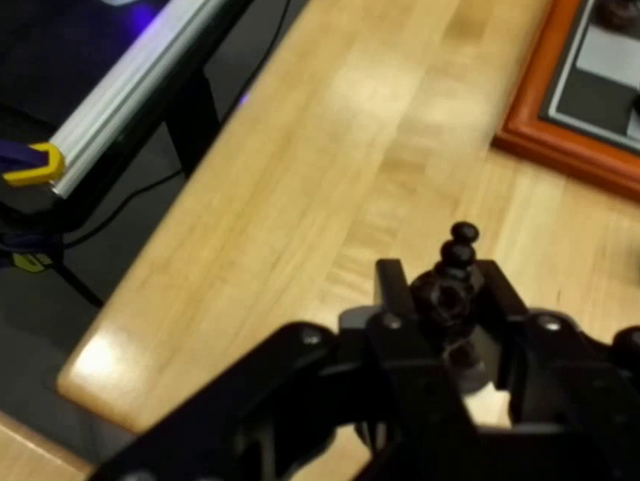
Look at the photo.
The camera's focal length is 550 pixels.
camera to the spot at pixel (622,142) longer than camera to the spot at pixel (383,45)? True or false?
Answer: False
camera to the spot at pixel (361,273) longer than camera to the spot at pixel (313,100)? True or false?
Answer: False
How far apart are the spot at pixel (408,183) and the spot at pixel (383,45) in real space, point to point, in centimeters? Use a full sentence.
Answer: The Euclidean distance from the spot at pixel (408,183) to the spot at pixel (383,45) measures 11.1 centimetres.
What's the distance from my viewpoint to the spot at pixel (618,122), in centimeters? Answer in a sentence.
Answer: The camera's distance to the spot at pixel (618,122) comes out to 31.9 centimetres.
what depth is the spot at pixel (408,183) at
Answer in centimeters. Use a full sentence.
Answer: The spot at pixel (408,183) is at a depth of 32.6 centimetres.
